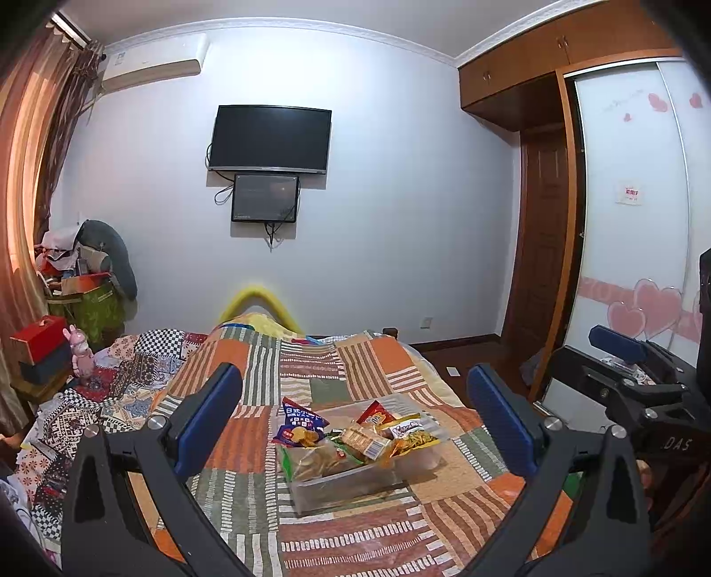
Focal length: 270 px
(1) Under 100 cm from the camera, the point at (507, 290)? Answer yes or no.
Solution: no
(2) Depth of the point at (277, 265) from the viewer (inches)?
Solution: 65.8 in
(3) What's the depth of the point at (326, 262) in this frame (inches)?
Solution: 69.4 in
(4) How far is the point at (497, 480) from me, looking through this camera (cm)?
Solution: 31.8 cm
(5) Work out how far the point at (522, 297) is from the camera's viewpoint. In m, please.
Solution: 2.044 m
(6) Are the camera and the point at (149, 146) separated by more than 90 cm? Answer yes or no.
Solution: yes
